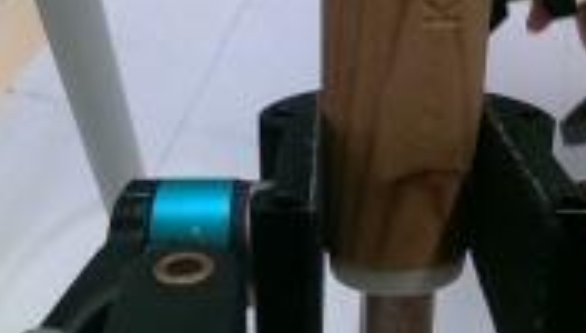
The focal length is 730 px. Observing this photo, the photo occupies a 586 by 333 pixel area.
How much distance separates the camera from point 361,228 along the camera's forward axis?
91 mm

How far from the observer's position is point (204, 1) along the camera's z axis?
0.573 metres

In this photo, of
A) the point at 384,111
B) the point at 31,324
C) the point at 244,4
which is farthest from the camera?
the point at 244,4

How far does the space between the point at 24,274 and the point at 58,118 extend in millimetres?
128

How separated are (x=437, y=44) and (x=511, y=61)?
468mm

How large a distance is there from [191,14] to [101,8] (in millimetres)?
351

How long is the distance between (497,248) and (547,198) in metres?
0.016

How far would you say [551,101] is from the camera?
1.632 feet

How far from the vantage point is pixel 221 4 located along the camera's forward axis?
57.1 cm

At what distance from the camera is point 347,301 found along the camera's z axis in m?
0.396

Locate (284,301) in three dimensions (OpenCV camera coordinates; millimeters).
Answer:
(-1, 14, 76)

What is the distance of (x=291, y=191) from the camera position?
0.076m

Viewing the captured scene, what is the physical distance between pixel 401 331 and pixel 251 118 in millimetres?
404

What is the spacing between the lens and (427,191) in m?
0.088

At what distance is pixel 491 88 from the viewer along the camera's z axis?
506mm

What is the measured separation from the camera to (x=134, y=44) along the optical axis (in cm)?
54.3

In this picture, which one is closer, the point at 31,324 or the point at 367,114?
the point at 367,114

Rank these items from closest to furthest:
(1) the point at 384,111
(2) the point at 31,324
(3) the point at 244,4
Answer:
1. (1) the point at 384,111
2. (2) the point at 31,324
3. (3) the point at 244,4

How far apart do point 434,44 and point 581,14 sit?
0.363m

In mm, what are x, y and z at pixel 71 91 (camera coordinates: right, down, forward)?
(-71, -25, 237)

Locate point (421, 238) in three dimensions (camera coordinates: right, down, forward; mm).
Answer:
(16, 9, 90)

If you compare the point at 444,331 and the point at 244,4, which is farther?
the point at 244,4

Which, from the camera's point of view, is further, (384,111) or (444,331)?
(444,331)
